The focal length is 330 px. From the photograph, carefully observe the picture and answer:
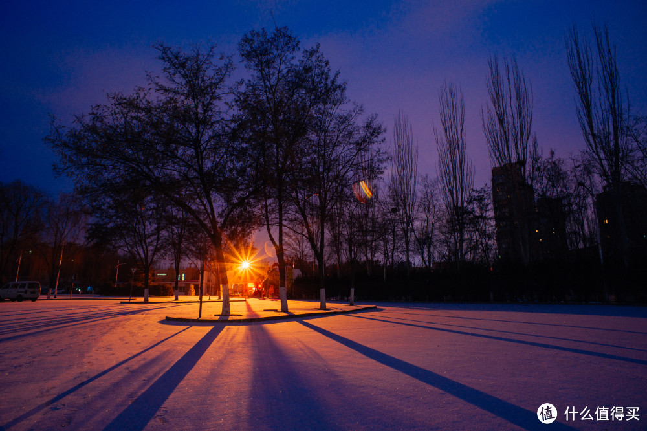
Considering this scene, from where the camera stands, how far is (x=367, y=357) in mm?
6078

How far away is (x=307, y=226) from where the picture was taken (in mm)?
18812

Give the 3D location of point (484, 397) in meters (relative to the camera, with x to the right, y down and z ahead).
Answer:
(1.80, 2.04, 3.76)

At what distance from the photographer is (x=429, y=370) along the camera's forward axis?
16.5ft

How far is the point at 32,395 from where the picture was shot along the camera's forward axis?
405cm

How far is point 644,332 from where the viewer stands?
838 cm

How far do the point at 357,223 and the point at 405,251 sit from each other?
28.6 feet

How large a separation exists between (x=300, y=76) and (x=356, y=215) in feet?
38.8

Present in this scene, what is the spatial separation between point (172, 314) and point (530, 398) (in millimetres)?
15697

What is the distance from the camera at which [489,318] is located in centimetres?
1283

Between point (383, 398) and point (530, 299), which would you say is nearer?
point (383, 398)

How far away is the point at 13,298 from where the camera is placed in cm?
2973

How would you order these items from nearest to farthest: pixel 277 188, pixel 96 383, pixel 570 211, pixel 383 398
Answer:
pixel 383 398 < pixel 96 383 < pixel 277 188 < pixel 570 211

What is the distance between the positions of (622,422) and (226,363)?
5.24 m

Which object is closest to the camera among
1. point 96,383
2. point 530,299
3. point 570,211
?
point 96,383

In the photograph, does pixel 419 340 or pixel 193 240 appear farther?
pixel 193 240

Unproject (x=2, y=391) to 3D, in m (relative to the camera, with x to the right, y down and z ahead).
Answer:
(-4.04, 2.21, 4.21)

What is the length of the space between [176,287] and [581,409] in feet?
114

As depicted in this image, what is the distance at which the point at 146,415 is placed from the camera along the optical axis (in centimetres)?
340

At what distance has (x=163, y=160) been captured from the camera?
14328mm

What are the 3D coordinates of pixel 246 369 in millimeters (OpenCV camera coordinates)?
(-1230, 2455, 5328)

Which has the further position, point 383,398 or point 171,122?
point 171,122

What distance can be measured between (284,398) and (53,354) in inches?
217
